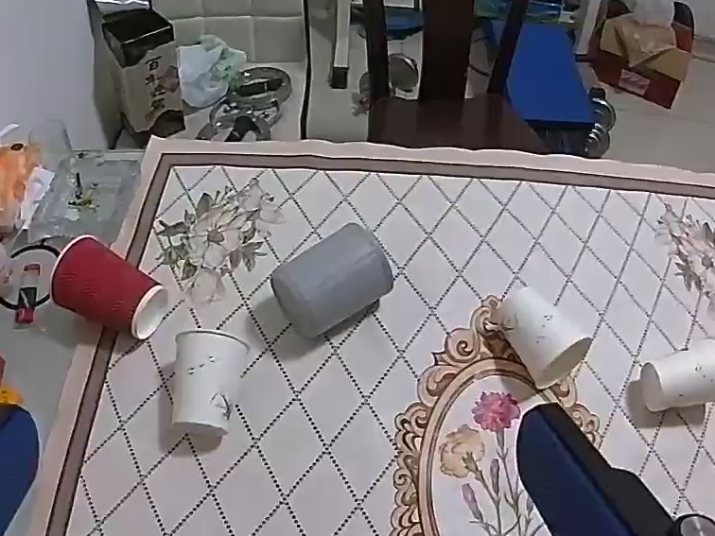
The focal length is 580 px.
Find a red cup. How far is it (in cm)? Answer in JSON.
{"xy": [94, 280], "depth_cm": 57.7}
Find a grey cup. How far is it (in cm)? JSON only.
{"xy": [341, 275], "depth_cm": 55.8}
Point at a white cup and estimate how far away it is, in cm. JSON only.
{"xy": [546, 339], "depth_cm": 50.6}
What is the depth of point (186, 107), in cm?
128.6
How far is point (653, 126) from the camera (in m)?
1.849
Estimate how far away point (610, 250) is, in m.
0.639
